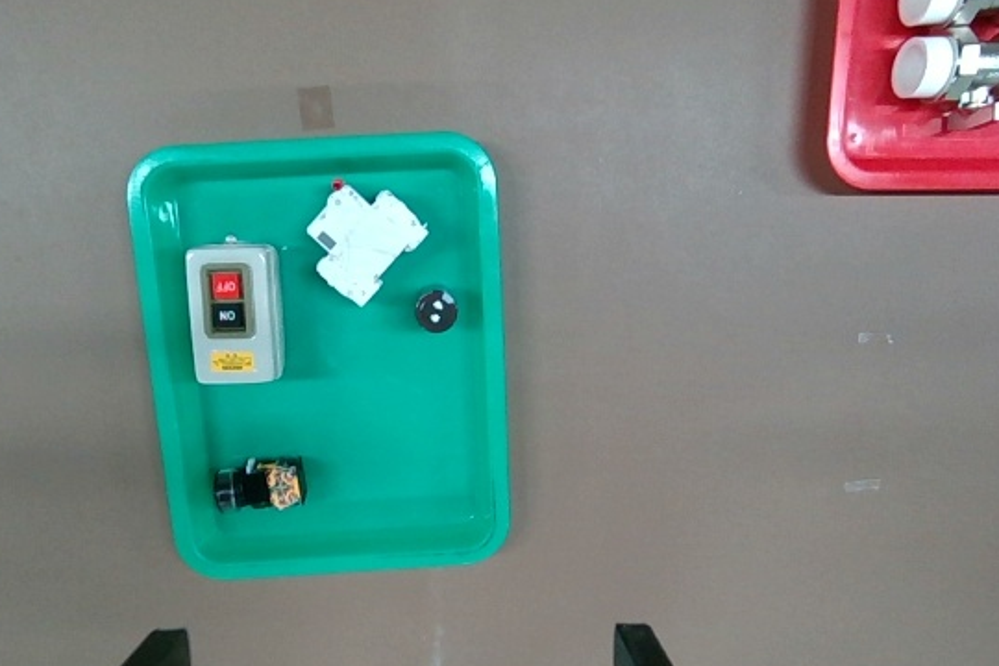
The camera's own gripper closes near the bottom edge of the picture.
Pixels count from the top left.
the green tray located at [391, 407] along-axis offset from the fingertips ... 41 centimeters
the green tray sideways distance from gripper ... 4 centimeters left
